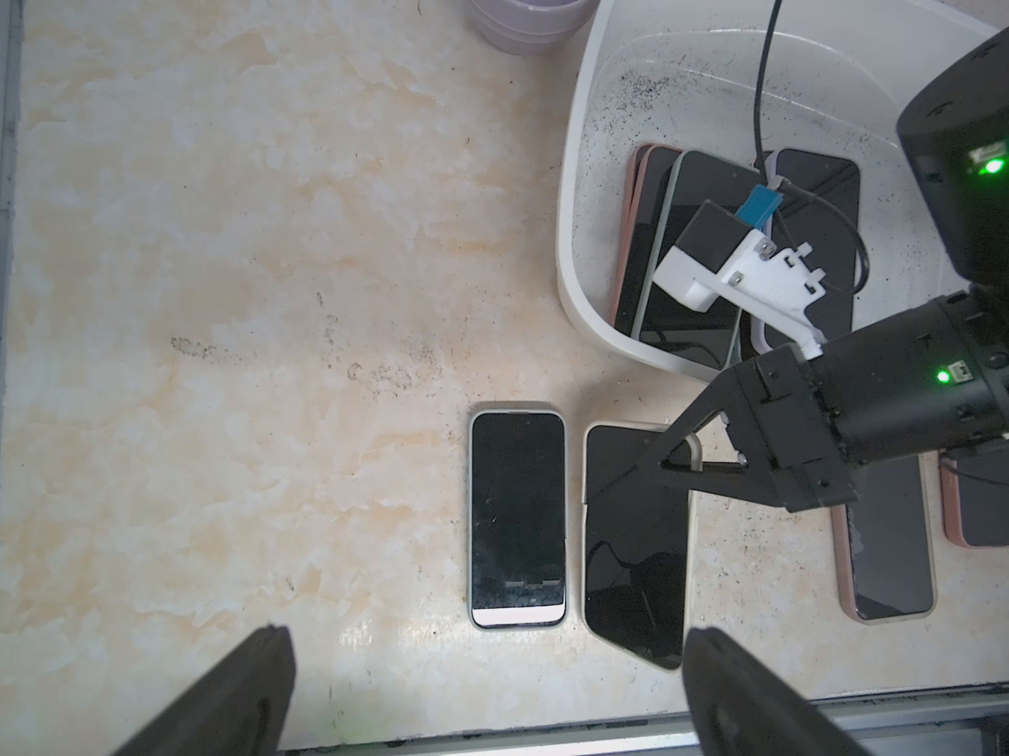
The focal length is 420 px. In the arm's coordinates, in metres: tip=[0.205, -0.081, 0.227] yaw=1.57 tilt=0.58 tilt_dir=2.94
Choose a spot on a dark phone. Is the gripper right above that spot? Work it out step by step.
Dark phone: pixel (883, 547)
Where the gripper would land: (434, 499)
Error right in the image ≈ 0.353 m
Error up in the image ≈ -0.039 m
Image right, in the arm's axes = (cos(yaw), sin(yaw)) = (cos(1.57), sin(1.57)) = (0.001, 1.000)
Image up, in the arm's axes = (-sin(yaw), cos(yaw)) = (-1.000, 0.001)
Move = error right × image right + error up × image up = 0.353 × (0.001, 1.000) + (-0.039) × (-1.000, 0.001) = (0.039, 0.353) m
Goal = tip + move = (0.205, -0.081) + (0.039, 0.353) = (0.244, 0.272) m
Length of the move = √(0.039² + 0.353²) = 0.355 m
Lined up (within 0.02 m)? 0.355 ≥ 0.02, so no
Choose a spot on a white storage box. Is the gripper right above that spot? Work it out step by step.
White storage box: pixel (668, 72)
Where the gripper would land: (434, 499)
Error right in the image ≈ 0.189 m
Error up in the image ≈ 0.322 m
Image right, in the arm's axes = (cos(yaw), sin(yaw)) = (cos(1.57), sin(1.57)) = (0.001, 1.000)
Image up, in the arm's axes = (-sin(yaw), cos(yaw)) = (-1.000, 0.001)
Move = error right × image right + error up × image up = 0.189 × (0.001, 1.000) + 0.322 × (-1.000, 0.001) = (-0.322, 0.189) m
Goal = tip + move = (0.205, -0.081) + (-0.322, 0.189) = (-0.117, 0.108) m
Length of the move = √((-0.322)² + 0.189²) = 0.373 m
Lined up (within 0.02 m)? 0.373 ≥ 0.02, so no
